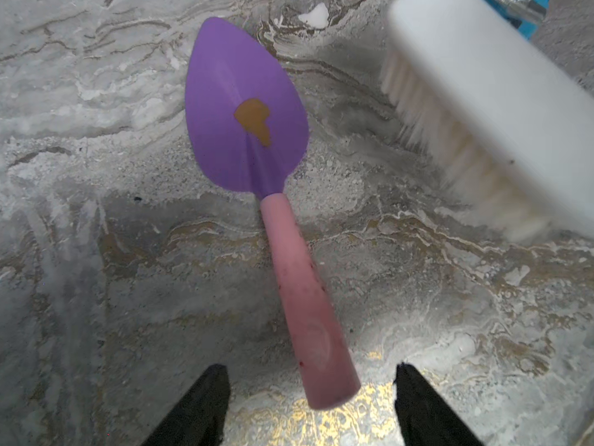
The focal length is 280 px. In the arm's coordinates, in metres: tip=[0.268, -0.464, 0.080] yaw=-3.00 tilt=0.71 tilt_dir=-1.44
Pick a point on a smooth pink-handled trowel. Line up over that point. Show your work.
Smooth pink-handled trowel: pixel (271, 206)
Where the gripper would land: (314, 363)
Error right in the picture ≈ -0.024 m
Error up in the picture ≈ 0.074 m
Picture right, in the arm's axes = (cos(yaw), sin(yaw)) = (cos(-3.00), sin(-3.00)) = (-0.990, -0.141)
Picture up, in the arm's axes = (-sin(yaw), cos(yaw)) = (0.141, -0.990)
Move = error right * picture right + error up * picture up = -0.024 * (-0.990, -0.141) + 0.074 * (0.141, -0.990) = (0.034, -0.070) m
Target = tip + move = (0.268, -0.464) + (0.034, -0.070) = (0.302, -0.534) m
Length of the move = sqrt(0.034^2 + (-0.070)^2) = 0.078 m
Lined up before the move (within 0.02 m)? 0.078 >= 0.02, so no
